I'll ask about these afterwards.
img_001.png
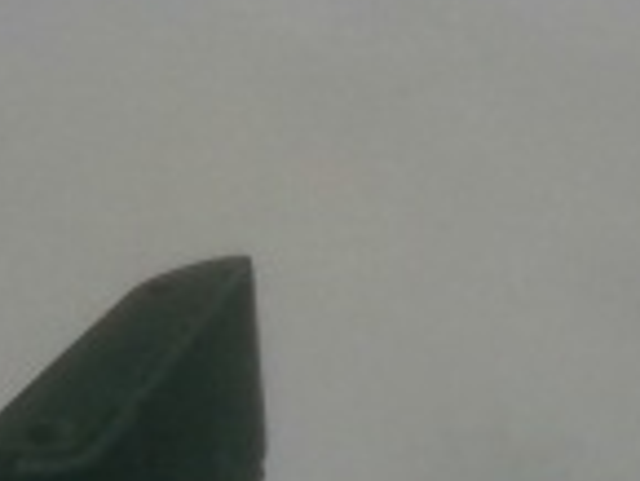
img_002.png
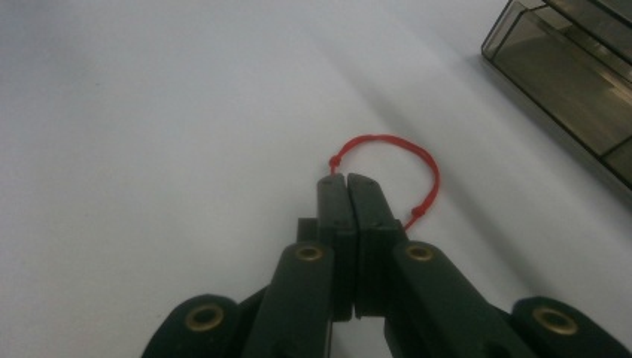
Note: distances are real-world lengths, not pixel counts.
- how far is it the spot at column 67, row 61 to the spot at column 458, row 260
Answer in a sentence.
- The spot at column 67, row 61 and the spot at column 458, row 260 are 19.6 cm apart.
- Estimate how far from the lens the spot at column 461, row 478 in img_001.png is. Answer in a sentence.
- Relative to the camera, the spot at column 461, row 478 in img_001.png sits at a depth of 17.4 cm.
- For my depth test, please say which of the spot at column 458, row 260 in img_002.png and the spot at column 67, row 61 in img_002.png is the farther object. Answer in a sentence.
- Measured from the camera, the farther of the spot at column 458, row 260 in img_002.png and the spot at column 67, row 61 in img_002.png is the spot at column 67, row 61 in img_002.png.
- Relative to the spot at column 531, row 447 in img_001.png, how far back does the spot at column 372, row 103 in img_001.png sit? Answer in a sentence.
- The extra depth of the spot at column 372, row 103 in img_001.png over the spot at column 531, row 447 in img_001.png is 7.5 cm.
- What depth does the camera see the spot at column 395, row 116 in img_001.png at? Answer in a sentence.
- The estimated depth of the spot at column 395, row 116 in img_001.png from the camera is 24.5 cm.
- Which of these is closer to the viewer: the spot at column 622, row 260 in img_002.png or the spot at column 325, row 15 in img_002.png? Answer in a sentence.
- The spot at column 622, row 260 in img_002.png and the spot at column 325, row 15 in img_002.png differ in depth, and the closer of them is the spot at column 622, row 260 in img_002.png.
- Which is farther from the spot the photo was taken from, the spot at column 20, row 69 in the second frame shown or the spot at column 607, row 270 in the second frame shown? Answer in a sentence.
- Between the spot at column 20, row 69 in the second frame shown and the spot at column 607, row 270 in the second frame shown, the object deeper in the scene is the spot at column 20, row 69 in the second frame shown.
